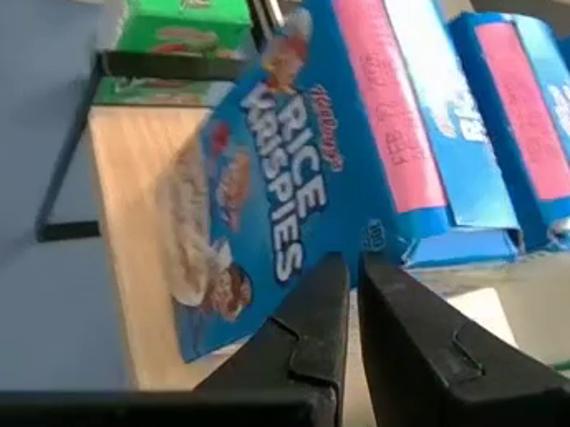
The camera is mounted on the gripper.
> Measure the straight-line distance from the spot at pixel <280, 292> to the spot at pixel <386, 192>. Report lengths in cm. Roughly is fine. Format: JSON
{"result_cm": 5}
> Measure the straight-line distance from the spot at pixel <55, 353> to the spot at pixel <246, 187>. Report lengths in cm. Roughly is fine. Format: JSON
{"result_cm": 22}
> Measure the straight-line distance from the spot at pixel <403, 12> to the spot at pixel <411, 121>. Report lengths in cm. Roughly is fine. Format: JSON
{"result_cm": 3}
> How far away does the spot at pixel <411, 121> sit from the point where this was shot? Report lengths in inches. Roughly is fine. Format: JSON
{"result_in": 5}
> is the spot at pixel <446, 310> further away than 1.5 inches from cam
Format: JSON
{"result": true}
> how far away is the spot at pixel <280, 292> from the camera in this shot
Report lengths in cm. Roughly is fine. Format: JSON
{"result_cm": 14}
